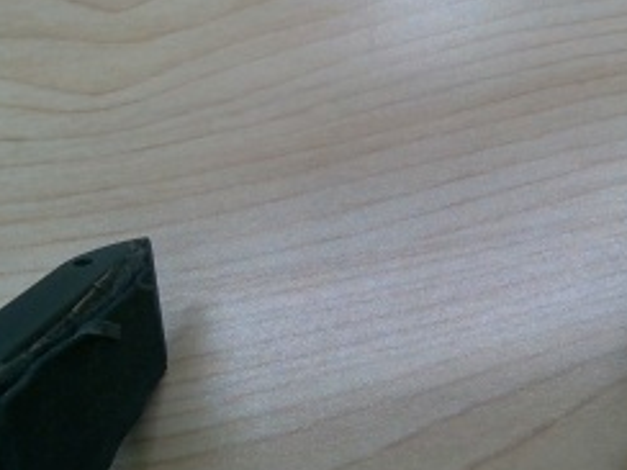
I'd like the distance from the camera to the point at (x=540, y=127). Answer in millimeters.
around 112 mm
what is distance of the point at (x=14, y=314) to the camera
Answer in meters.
around 0.068 m
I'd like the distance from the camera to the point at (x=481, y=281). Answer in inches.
around 3.9 in
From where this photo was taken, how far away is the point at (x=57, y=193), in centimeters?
around 11.7 cm
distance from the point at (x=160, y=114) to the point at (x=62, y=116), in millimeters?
around 21 mm
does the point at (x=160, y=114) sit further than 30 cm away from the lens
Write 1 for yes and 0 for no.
0
